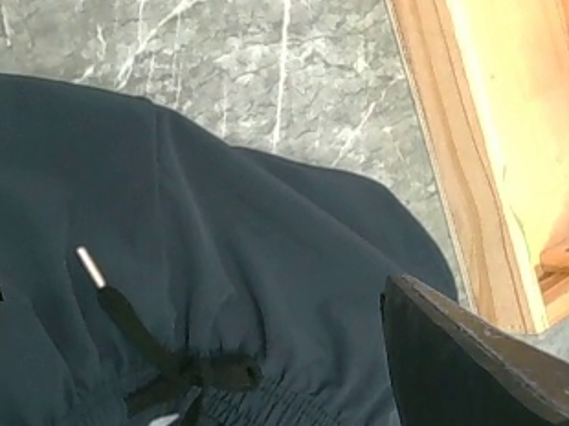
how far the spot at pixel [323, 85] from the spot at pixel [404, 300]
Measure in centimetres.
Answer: 37.3
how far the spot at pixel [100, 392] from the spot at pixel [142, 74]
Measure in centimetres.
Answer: 18.8
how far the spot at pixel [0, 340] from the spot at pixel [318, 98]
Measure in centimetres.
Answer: 28.6
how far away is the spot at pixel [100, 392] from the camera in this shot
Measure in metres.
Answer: 0.308
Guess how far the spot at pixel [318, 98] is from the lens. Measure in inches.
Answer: 19.4
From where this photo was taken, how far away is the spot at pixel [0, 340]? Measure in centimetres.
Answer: 27.4
